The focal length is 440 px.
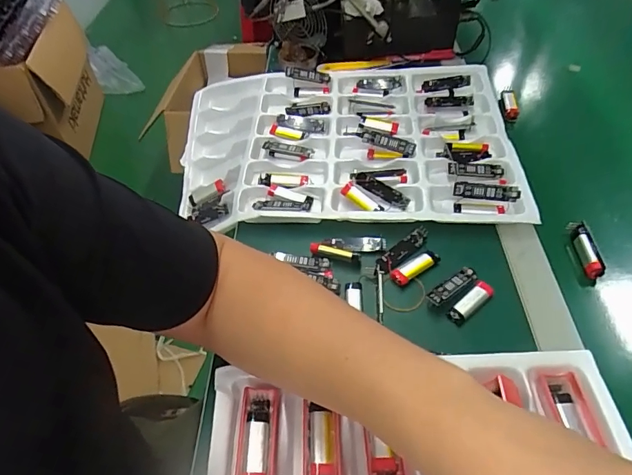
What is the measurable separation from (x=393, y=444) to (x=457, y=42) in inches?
28.24

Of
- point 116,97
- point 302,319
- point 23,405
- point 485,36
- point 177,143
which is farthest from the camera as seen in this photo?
point 116,97

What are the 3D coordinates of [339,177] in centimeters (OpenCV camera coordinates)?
(3.0, -7.7, 56.3)

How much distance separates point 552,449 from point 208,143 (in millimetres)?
584

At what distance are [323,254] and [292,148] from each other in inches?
7.19

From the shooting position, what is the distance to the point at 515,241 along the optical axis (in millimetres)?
489

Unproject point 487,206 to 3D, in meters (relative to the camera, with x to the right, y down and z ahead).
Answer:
(0.197, -0.035, 0.505)

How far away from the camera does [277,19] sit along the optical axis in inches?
27.53

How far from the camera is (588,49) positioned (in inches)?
46.33

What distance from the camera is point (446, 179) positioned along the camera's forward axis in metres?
0.546

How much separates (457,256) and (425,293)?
0.064 m

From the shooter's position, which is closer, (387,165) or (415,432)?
(415,432)

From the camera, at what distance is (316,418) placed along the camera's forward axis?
0.349m

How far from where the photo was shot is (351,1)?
27.32 inches

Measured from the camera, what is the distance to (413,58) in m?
0.753

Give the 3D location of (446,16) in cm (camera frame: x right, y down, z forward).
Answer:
(21.5, -36.6, 72.7)

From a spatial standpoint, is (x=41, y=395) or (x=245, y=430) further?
(x=245, y=430)

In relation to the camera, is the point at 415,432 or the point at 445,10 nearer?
the point at 415,432

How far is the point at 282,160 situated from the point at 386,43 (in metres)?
0.311

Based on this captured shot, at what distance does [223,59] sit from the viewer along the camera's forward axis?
165.8cm

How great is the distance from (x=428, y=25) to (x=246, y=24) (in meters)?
1.332

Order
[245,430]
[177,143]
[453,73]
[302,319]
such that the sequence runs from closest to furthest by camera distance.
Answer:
1. [302,319]
2. [245,430]
3. [453,73]
4. [177,143]

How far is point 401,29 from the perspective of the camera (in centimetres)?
72.1
